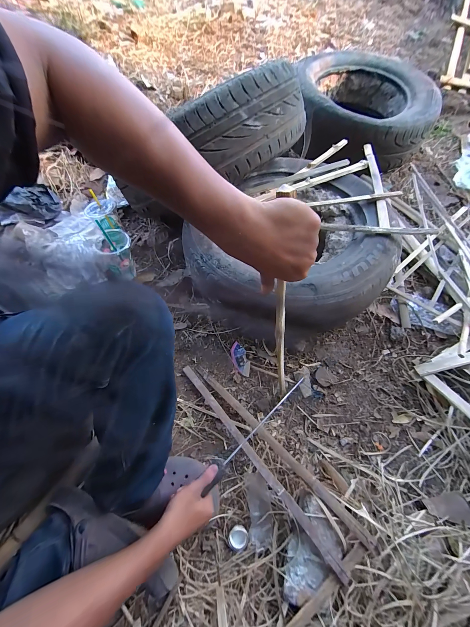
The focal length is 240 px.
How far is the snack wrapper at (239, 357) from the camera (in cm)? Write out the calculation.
Opposite edges: (234, 342), (246, 377)
Real size ~ 9.9 cm
Size in the image = sqrt((246 - 234)**2 + (377 - 342)**2) = 37 px
Distance = focal length * real size / size in the image = 240 * 9.9 / 37 = 64.2 cm
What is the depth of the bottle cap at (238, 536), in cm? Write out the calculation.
Opposite edges: (238, 524), (238, 551)
Real size ~ 5.5 cm
Size in the image = 551 - 524 = 27 px
Distance = focal length * real size / size in the image = 240 * 5.5 / 27 = 48.9 cm
